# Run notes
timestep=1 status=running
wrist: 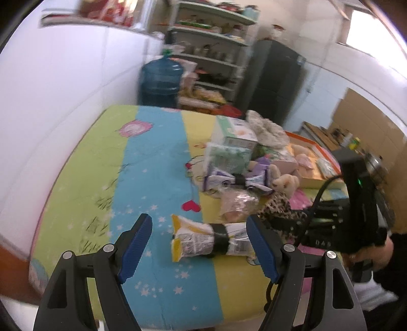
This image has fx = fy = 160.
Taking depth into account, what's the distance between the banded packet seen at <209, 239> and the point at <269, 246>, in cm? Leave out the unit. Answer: 10.4
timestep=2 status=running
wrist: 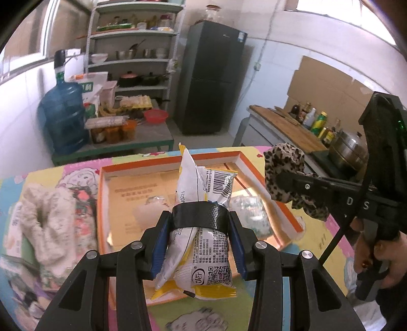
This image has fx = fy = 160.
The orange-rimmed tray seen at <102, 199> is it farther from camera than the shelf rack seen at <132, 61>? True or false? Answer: false
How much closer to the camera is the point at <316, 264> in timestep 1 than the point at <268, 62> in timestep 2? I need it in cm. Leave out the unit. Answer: 125.8
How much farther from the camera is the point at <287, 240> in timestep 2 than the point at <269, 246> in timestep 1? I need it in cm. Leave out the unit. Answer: 16.1
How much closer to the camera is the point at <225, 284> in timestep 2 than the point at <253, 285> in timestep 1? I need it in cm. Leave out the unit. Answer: 8.0
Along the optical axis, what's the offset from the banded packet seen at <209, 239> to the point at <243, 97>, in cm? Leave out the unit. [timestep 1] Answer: 184.3
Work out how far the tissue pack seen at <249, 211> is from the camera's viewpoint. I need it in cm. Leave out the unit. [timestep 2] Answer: 23.2
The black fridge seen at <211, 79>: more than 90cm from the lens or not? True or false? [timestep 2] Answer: true
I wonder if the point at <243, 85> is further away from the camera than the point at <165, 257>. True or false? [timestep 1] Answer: true
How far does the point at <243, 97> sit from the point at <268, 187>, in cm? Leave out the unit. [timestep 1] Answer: 214.7
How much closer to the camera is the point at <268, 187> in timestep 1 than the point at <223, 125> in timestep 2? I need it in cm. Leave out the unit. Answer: 193.8
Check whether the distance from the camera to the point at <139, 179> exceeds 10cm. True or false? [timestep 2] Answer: true
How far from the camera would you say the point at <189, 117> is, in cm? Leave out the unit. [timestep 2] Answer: 184.4
